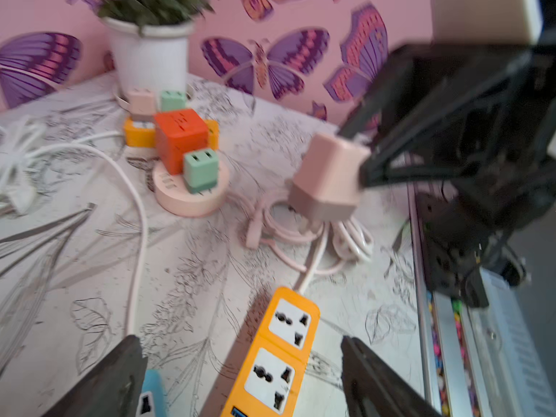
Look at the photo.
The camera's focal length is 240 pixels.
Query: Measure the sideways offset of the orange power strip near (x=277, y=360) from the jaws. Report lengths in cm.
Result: 2.8 cm to the right
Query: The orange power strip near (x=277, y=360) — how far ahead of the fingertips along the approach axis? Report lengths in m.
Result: 0.067 m
